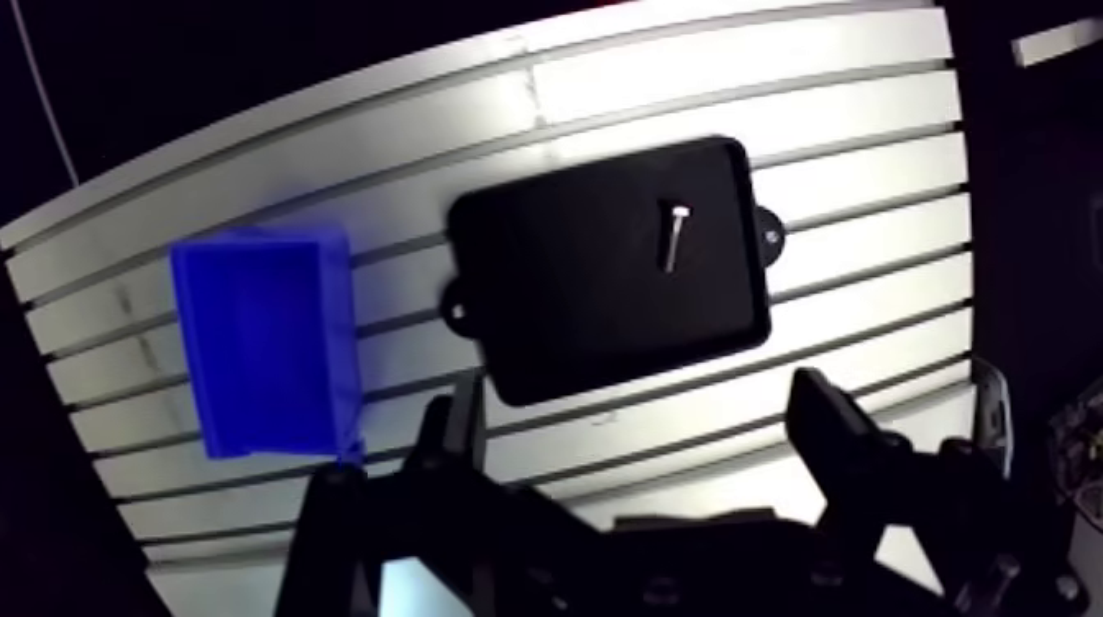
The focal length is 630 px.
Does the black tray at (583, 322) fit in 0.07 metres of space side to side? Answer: No.
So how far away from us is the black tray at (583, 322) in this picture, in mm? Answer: I'd say 431 millimetres.
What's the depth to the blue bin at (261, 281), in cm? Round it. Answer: 42 centimetres or so.
